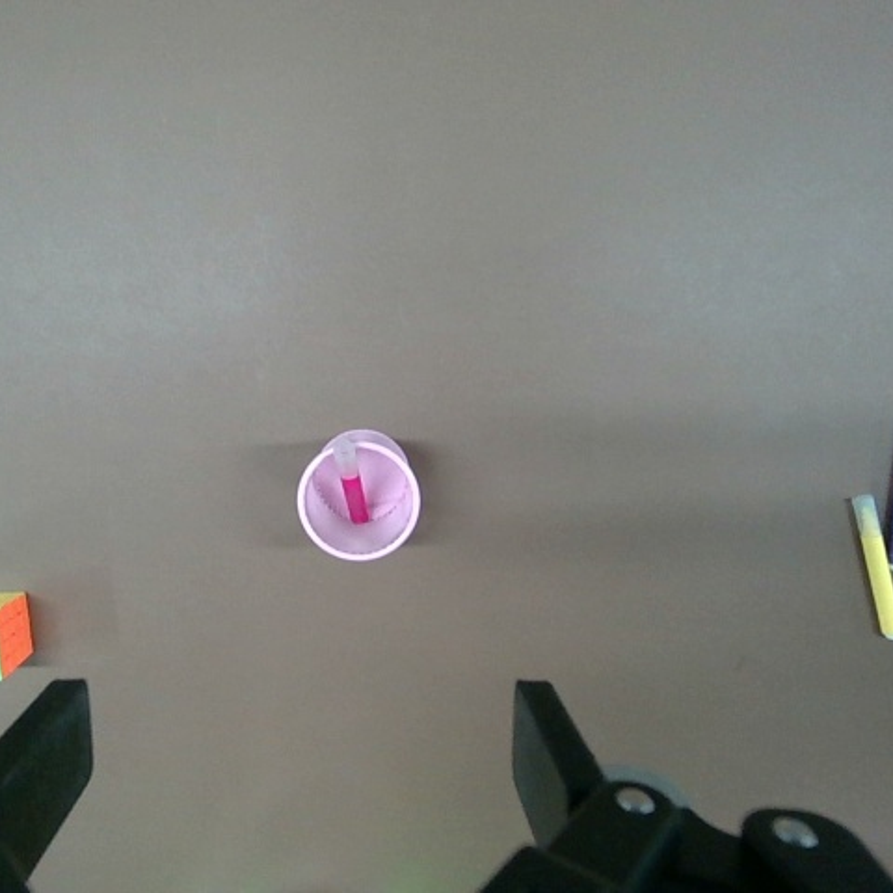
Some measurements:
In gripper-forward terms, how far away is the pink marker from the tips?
35.3cm

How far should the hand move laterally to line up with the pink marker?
Right: 0.8cm

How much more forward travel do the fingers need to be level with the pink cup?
41.9cm

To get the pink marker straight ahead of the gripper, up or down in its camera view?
Up

